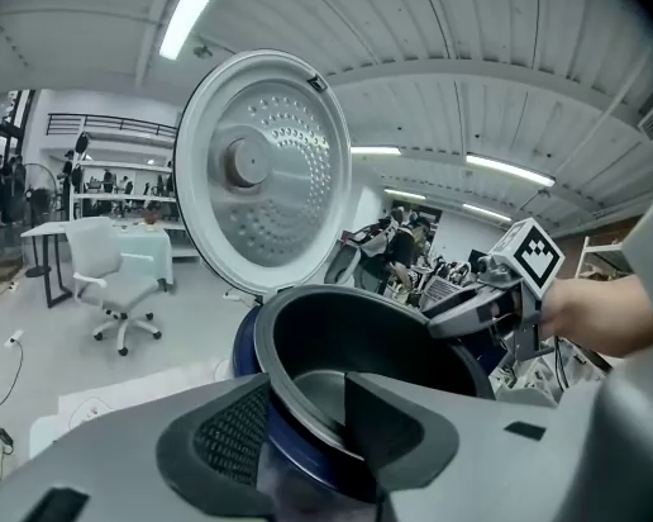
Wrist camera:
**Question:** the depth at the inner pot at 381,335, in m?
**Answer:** 0.214 meters

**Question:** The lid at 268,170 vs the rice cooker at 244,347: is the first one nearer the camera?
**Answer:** no

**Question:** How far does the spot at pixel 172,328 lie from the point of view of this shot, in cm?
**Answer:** 125.3 centimeters

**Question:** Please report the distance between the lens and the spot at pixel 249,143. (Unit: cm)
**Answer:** 15.0 centimeters

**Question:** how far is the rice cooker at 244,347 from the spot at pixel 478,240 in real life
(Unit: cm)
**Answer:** 632.0 centimeters

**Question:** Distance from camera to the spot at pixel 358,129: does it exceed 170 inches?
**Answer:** no

